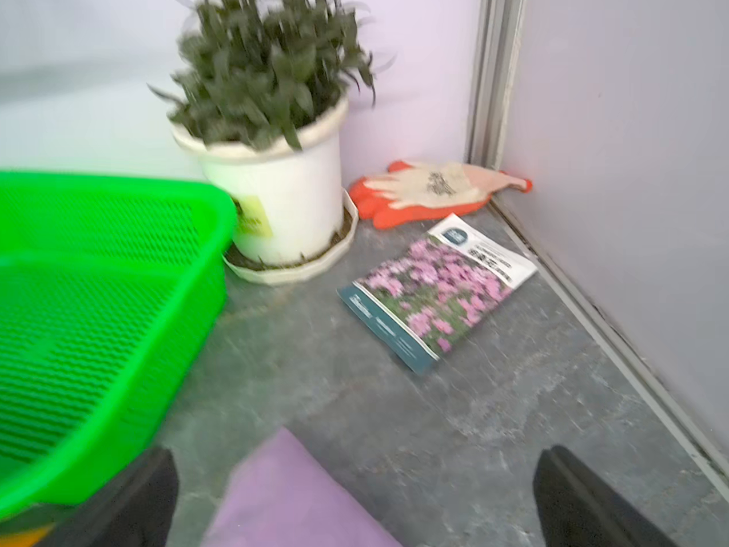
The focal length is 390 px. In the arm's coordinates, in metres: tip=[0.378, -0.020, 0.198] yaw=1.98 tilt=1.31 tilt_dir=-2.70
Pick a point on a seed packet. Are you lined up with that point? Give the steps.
Seed packet: pixel (438, 292)
Where the gripper would land if lowered vertically: below the picture
Gap right in the picture ~ 0.065 m
Gap up in the picture ~ 0.213 m
Picture right, in the arm's axes = (cos(yaw), sin(yaw)) = (cos(1.98), sin(1.98)) = (-0.398, 0.917)
Picture up, in the arm's axes = (-sin(yaw), cos(yaw)) = (-0.917, -0.398)
Move = gap right * picture right + gap up * picture up = 0.065 * (-0.398, 0.917) + 0.213 * (-0.917, -0.398) = (-0.221, -0.025) m
Target = tip + move = (0.378, -0.020) + (-0.221, -0.025) = (0.157, -0.045) m
Distance to move = sqrt((-0.221)**2 + (-0.025)**2) = 0.222 m
Lined up (within 0.02 m)? 0.222 >= 0.02, so no
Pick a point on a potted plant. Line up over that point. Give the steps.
Potted plant: pixel (275, 96)
Where the gripper would land if lowered vertically: below the picture
Gap right in the picture ~ -0.061 m
Gap up in the picture ~ 0.259 m
Picture right, in the arm's axes = (cos(yaw), sin(yaw)) = (cos(1.98), sin(1.98)) = (-0.398, 0.917)
Picture up, in the arm's axes = (-sin(yaw), cos(yaw)) = (-0.917, -0.398)
Move = gap right * picture right + gap up * picture up = -0.061 * (-0.398, 0.917) + 0.259 * (-0.917, -0.398) = (-0.213, -0.159) m
Target = tip + move = (0.378, -0.020) + (-0.213, -0.159) = (0.165, -0.179) m
Distance to move = sqrt((-0.213)**2 + (-0.159)**2) = 0.266 m
Lined up already (within 0.02 m)? 0.266 >= 0.02, so no
